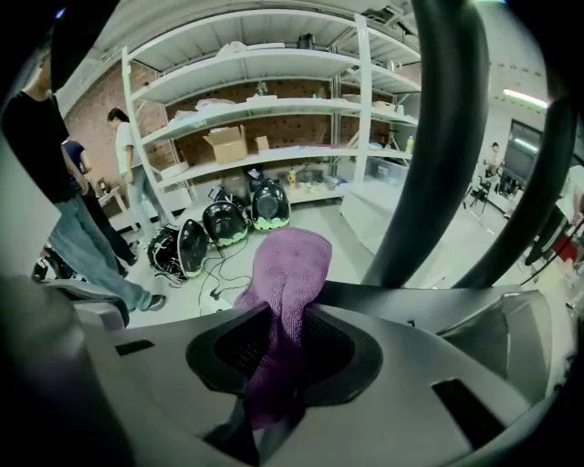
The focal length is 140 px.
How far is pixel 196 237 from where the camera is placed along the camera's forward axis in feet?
2.527

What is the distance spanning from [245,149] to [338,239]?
1051 millimetres

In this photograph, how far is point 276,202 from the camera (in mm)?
1036

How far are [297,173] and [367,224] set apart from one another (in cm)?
103.3

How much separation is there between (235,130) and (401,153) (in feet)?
5.717

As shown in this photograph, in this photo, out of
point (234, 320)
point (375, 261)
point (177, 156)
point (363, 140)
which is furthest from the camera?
point (177, 156)

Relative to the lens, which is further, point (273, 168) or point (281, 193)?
point (273, 168)

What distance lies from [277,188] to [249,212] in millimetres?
346

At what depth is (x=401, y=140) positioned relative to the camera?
1404 mm

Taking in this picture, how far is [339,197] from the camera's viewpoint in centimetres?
168.0

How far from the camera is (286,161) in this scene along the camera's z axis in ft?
5.504

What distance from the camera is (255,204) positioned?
106.3cm

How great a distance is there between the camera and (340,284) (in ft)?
0.470

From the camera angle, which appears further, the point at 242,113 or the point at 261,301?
the point at 242,113

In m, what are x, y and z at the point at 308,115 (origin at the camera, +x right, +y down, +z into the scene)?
(0.231, -1.435, 1.356)

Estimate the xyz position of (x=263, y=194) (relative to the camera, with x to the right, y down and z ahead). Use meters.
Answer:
(-0.206, -0.303, 1.036)

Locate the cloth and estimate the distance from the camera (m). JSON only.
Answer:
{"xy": [285, 273], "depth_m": 0.103}

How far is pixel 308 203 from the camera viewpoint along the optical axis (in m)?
1.607
